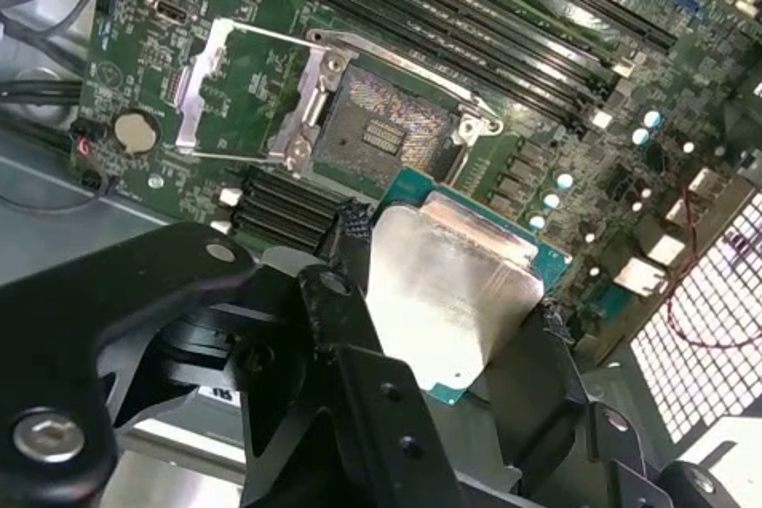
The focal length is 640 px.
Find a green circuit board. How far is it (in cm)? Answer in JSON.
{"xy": [571, 40], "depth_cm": 28.5}
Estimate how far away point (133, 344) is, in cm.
8.3
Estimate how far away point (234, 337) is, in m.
0.105
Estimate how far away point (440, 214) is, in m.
0.139
